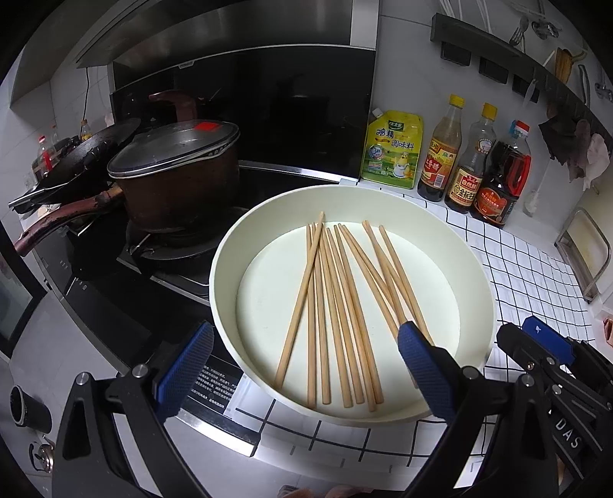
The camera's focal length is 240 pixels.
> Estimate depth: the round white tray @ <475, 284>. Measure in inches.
8.6 in
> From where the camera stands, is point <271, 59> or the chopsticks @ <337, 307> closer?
the chopsticks @ <337, 307>
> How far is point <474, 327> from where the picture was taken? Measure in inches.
7.7 in
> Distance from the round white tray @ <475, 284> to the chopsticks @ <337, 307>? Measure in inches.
6.5 in
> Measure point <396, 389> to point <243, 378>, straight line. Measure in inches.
5.8 in
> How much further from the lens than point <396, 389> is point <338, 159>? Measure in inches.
11.6 in
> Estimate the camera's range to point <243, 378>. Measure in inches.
8.1 in
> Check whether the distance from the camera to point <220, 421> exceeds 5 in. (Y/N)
Y
